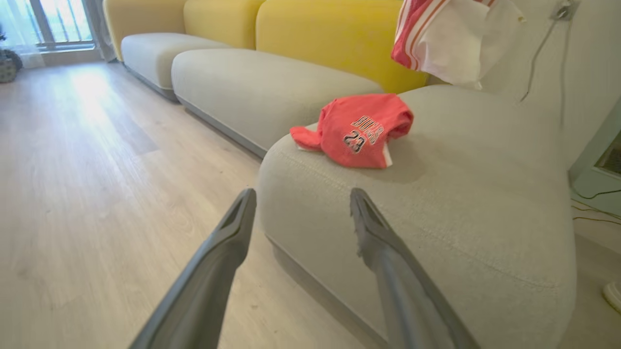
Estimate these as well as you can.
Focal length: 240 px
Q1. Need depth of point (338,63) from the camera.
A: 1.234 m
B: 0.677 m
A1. A

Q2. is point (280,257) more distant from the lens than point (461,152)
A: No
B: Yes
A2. B

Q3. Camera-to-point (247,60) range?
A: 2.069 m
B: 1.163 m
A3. B

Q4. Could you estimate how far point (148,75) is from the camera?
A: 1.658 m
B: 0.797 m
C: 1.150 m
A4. A

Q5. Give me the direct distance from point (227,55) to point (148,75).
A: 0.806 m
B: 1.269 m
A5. A

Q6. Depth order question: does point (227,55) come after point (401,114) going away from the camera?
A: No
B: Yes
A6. B

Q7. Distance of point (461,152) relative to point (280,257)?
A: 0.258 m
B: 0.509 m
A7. B

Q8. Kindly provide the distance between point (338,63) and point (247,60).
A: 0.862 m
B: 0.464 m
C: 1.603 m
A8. B

